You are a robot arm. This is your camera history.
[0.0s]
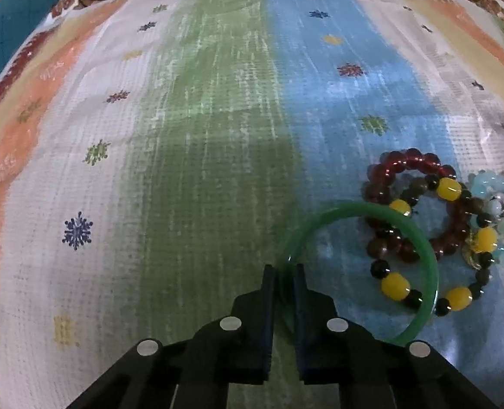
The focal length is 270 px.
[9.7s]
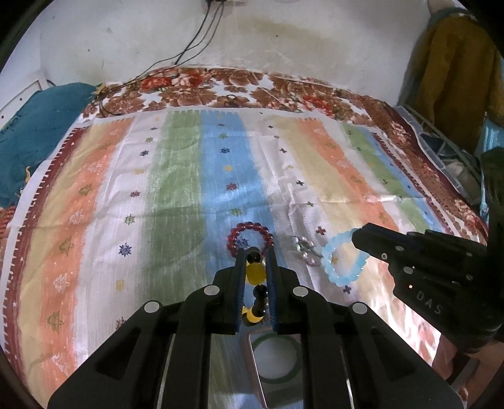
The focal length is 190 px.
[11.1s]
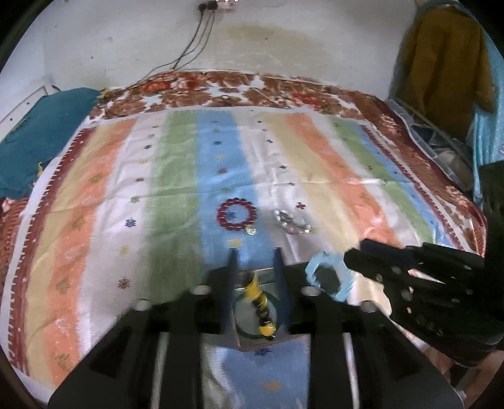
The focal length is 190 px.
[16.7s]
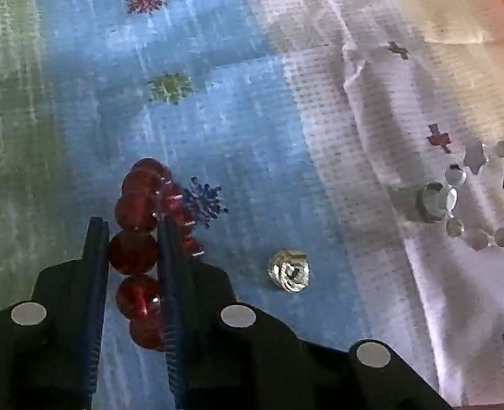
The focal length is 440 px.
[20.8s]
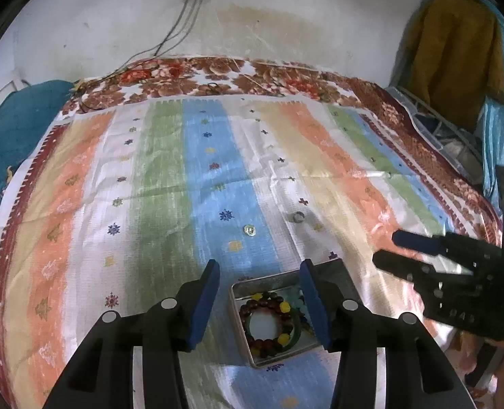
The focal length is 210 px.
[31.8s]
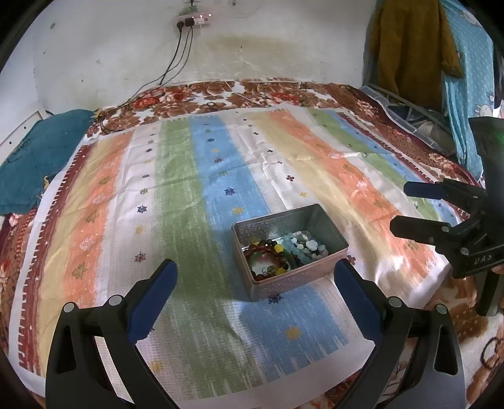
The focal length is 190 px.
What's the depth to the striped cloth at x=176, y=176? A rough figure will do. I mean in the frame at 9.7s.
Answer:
Judging by eye, the striped cloth at x=176, y=176 is 353 mm from the camera.
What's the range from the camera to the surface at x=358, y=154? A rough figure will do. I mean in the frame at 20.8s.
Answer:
The photo places the surface at x=358, y=154 at a depth of 543 mm.
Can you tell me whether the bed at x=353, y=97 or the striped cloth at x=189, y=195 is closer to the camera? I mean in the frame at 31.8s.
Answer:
Of the bed at x=353, y=97 and the striped cloth at x=189, y=195, the shallower in depth is the striped cloth.
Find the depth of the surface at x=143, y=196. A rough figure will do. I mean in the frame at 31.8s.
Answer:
The surface at x=143, y=196 is at a depth of 368 mm.
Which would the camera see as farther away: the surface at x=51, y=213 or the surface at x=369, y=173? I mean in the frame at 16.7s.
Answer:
Ranking the surface at x=51, y=213 and the surface at x=369, y=173 by depth, the farther comes out as the surface at x=369, y=173.
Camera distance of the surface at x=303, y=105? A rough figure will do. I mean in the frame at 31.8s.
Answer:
The distance between the lens and the surface at x=303, y=105 is 823 mm.
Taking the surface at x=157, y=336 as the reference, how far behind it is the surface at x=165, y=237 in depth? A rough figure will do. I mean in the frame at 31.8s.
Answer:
The surface at x=165, y=237 is more remote from the camera than the surface at x=157, y=336 by 116 mm.
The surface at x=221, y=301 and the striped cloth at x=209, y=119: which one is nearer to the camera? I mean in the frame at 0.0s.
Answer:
Of the surface at x=221, y=301 and the striped cloth at x=209, y=119, the shallower in depth is the surface at x=221, y=301.
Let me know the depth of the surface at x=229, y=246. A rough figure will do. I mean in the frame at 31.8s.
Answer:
From the lens, the surface at x=229, y=246 is about 303 mm away.
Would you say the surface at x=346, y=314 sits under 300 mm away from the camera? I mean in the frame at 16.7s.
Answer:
yep
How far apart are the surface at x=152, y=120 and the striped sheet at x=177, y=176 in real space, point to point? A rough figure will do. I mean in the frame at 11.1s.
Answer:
distance from the surface at x=152, y=120 to the striped sheet at x=177, y=176 is roughly 303 mm
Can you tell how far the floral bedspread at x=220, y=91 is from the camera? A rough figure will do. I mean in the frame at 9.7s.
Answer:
The range from the camera to the floral bedspread at x=220, y=91 is 629 mm.
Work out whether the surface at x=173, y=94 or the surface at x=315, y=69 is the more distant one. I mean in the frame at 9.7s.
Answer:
Comparing how far the surface at x=173, y=94 and the surface at x=315, y=69 are from the camera, the farther is the surface at x=315, y=69.
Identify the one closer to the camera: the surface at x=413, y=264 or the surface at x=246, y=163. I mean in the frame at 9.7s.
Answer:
Of the two, the surface at x=413, y=264 and the surface at x=246, y=163, the one nearest the camera is the surface at x=413, y=264.
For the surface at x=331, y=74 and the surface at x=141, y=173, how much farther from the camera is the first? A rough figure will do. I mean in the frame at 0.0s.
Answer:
Measured from the camera, the surface at x=331, y=74 sits behind the surface at x=141, y=173 by 30 mm.
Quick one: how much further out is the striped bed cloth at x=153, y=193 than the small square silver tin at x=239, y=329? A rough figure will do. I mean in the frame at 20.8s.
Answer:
Compared with the small square silver tin at x=239, y=329, the striped bed cloth at x=153, y=193 is farther from the lens by 165 mm.
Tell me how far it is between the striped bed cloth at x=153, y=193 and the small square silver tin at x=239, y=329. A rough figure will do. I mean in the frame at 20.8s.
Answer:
The straight-line distance between the striped bed cloth at x=153, y=193 and the small square silver tin at x=239, y=329 is 267 mm.
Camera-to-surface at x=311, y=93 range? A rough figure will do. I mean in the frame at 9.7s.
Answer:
The camera sees the surface at x=311, y=93 at a depth of 727 mm.
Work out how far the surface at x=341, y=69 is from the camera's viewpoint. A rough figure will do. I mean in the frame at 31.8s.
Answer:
The surface at x=341, y=69 lies at roughly 950 mm from the camera.
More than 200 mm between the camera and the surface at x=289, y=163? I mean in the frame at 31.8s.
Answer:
yep
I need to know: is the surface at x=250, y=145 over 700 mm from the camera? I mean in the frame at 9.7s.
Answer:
nope
